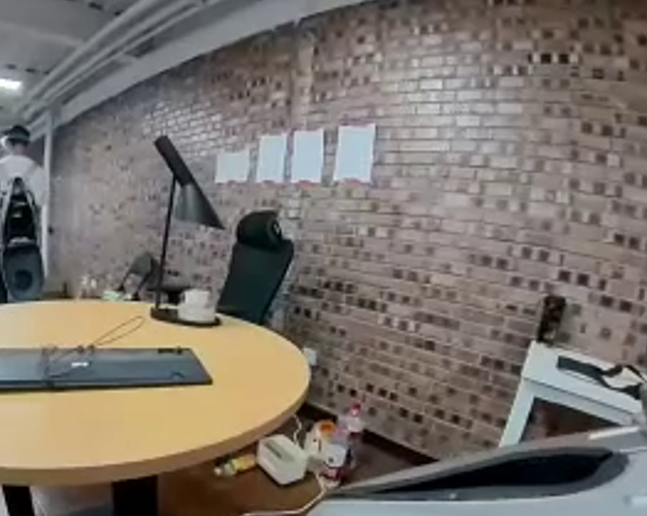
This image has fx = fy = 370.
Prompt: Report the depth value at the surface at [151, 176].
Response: roughly 3.10 m

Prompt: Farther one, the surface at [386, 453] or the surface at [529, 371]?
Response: the surface at [386, 453]

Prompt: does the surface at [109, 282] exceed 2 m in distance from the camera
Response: yes

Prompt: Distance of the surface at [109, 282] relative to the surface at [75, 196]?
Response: roughly 1.43 m

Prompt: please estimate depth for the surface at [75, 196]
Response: roughly 4.03 m

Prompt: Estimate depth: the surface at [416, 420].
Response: roughly 1.78 m

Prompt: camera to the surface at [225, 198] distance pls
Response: roughly 2.57 m

